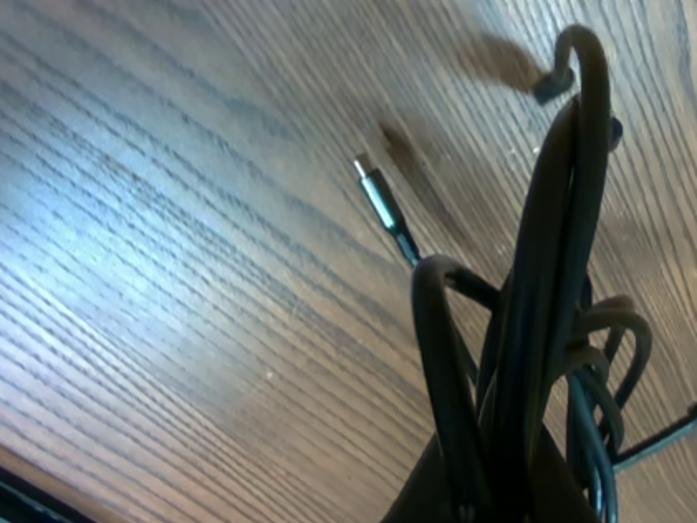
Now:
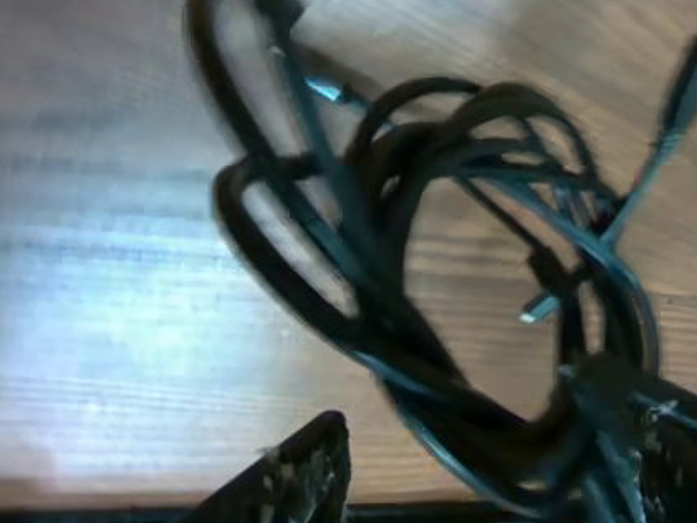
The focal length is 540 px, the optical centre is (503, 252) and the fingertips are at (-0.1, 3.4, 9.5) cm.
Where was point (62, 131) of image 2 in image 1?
[243, 116]
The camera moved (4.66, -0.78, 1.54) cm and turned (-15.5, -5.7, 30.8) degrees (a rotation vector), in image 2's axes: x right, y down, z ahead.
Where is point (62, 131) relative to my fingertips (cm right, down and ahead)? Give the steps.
In image 1: (243, 116)
Lens distortion: small
Without the rotation = (243, 116) rotated by (15.5, 5.7, -30.8) degrees = (217, 114)
Shift in x = 217 − 62 = 155 px
Pixels from centre = 217 − 503 = -286 px
Depth = (focal length × move right − pixels from centre × move ahead) ÷ shift = (540 × 4.66 − (-286) × 1.54) ÷ 155 = (2516.4 − (-440.44)) ÷ 155 = 2956.84 ÷ 155 = 19.1 cm
Right of the camera ≈ -15.8 cm
Down from the camera ≈ -4.3 cm
From the fingertips = (right, down, depth) − fingertips = (-15.8, -4.3, 19.1) − (-0.1, 3.4, 9.5) = (-15.7, -7.7, 9.6) cm
Between the fingers? no
